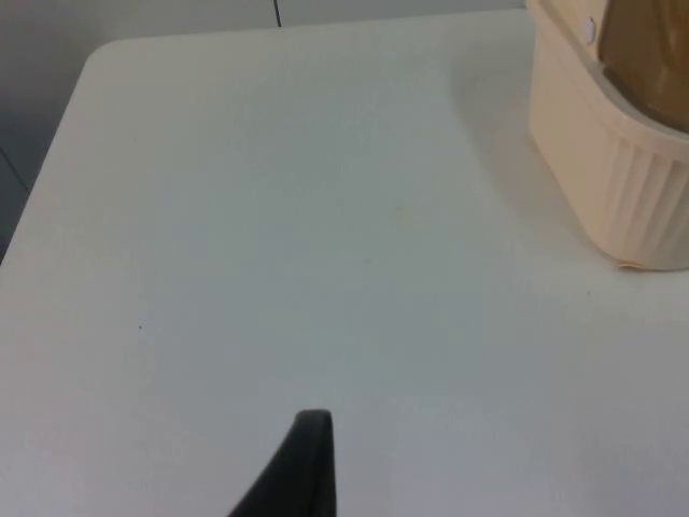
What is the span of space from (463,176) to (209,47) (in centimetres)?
34.3

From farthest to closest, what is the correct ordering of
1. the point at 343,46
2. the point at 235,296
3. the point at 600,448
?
the point at 343,46, the point at 235,296, the point at 600,448

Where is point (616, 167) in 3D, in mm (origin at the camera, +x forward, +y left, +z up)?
(428, -172, 66)

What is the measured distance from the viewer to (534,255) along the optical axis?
492mm

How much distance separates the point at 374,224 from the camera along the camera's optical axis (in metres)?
0.527

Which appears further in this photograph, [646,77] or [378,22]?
[378,22]

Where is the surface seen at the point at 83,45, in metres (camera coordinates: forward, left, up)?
(0.759, 0.302, 0.256)

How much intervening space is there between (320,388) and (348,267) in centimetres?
10.6

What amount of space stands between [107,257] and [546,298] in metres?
0.336

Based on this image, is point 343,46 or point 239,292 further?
point 343,46

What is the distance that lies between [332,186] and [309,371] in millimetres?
184

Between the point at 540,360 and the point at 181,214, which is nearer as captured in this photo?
the point at 540,360

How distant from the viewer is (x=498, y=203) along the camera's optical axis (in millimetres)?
533

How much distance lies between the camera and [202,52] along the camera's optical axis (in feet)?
2.370

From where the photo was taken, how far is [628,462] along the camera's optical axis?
0.383 meters

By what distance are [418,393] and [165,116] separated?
15.38 inches

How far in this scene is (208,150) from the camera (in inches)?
23.93

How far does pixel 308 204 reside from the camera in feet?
1.800

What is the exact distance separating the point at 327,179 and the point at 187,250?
0.440 feet

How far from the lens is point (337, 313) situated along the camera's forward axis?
470mm

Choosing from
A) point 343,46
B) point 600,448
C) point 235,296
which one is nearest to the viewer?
point 600,448

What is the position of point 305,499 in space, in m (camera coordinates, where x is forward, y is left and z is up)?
(0.086, 0.006, -0.030)

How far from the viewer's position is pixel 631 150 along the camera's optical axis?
40.7cm
